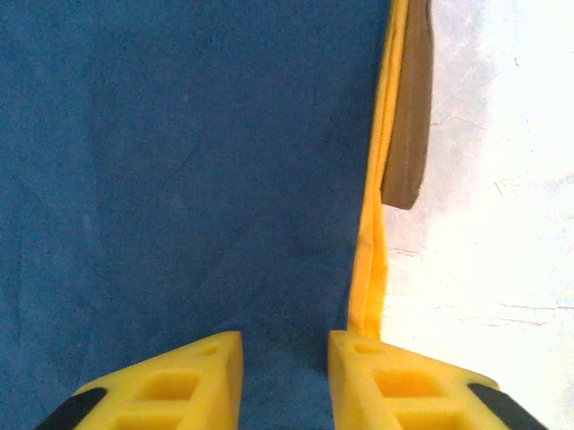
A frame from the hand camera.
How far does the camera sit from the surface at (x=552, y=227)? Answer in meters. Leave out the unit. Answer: 0.13
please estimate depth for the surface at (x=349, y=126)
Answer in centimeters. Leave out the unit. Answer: 10
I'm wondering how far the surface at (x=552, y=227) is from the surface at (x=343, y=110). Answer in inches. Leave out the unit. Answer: 4
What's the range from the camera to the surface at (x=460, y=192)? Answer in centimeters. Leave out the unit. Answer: 12
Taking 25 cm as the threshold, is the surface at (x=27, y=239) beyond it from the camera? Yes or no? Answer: No.
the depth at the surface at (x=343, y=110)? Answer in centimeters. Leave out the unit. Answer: 10
